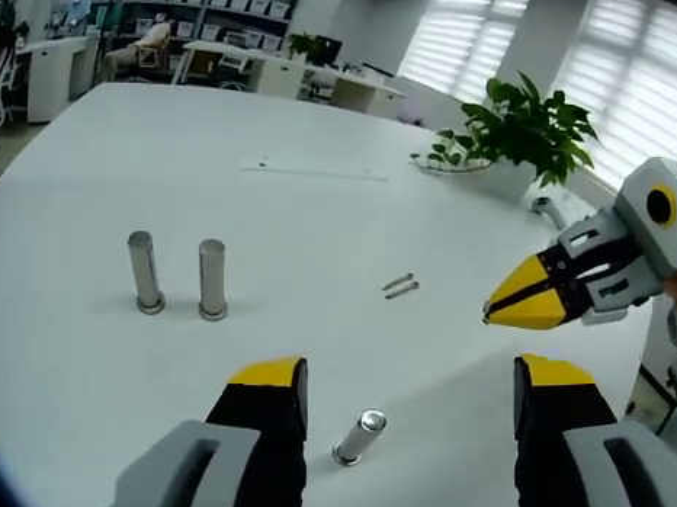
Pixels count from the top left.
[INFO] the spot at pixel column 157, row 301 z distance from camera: 0.219 m
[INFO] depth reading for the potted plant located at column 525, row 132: 0.639 m
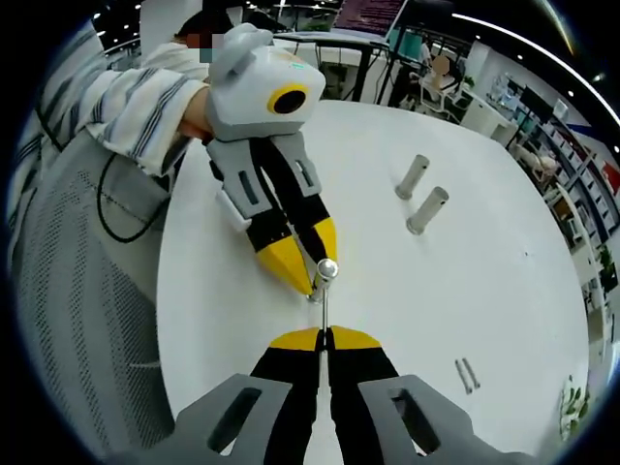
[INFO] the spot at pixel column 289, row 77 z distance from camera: 0.090 m
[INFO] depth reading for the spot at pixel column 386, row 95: 1.665 m
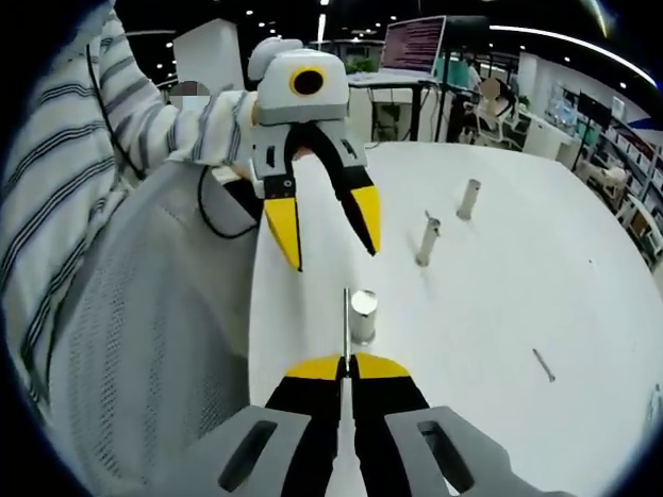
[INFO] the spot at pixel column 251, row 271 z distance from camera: 0.296 m
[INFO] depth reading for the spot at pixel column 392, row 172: 0.412 m
